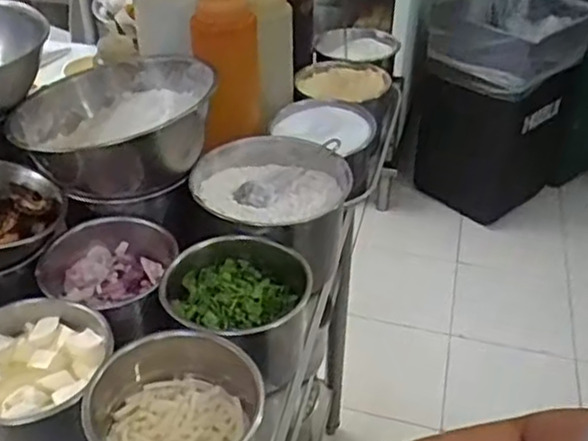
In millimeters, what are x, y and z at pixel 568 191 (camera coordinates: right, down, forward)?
(912, -99, 2352)

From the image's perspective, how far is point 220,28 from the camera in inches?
26.94

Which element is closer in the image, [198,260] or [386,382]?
[198,260]

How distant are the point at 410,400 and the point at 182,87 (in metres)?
1.127

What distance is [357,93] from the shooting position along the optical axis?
2.782ft

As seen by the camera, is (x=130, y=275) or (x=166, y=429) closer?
(x=166, y=429)

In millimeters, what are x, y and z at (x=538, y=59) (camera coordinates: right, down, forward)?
(644, -426, 1844)

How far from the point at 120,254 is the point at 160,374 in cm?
15.6

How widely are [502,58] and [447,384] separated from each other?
2.710 ft

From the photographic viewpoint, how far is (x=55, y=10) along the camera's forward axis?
2.067 metres

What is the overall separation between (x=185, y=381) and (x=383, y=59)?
0.529m

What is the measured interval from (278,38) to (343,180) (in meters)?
0.172

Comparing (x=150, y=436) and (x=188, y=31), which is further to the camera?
(x=188, y=31)

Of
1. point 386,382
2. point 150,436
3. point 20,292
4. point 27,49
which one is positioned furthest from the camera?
point 386,382

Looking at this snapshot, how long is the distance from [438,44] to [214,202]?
115.5cm

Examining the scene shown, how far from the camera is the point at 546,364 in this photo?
5.612 ft

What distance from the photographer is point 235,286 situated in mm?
583

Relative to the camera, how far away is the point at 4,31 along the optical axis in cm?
68.7

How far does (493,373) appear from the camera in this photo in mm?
1694

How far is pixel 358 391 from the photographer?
5.245 feet

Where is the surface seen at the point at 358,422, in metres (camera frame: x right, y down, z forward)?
(0.145, 0.459, 1.586)

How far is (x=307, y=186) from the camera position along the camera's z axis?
68.9 cm

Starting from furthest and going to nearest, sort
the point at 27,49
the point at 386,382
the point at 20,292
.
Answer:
the point at 386,382, the point at 27,49, the point at 20,292
